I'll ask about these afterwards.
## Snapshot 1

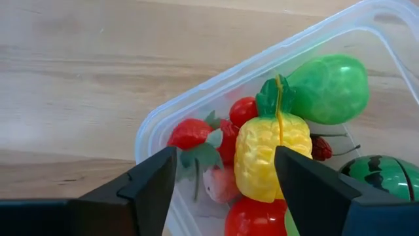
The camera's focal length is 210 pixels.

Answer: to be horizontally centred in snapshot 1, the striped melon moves left.
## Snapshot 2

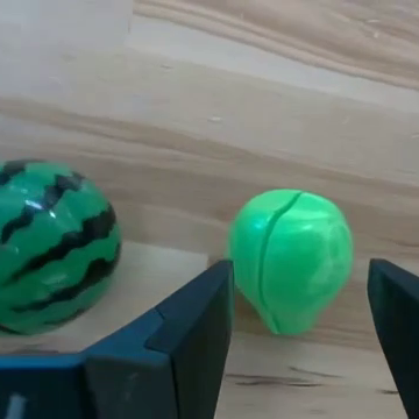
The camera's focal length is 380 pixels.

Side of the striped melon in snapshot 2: left.
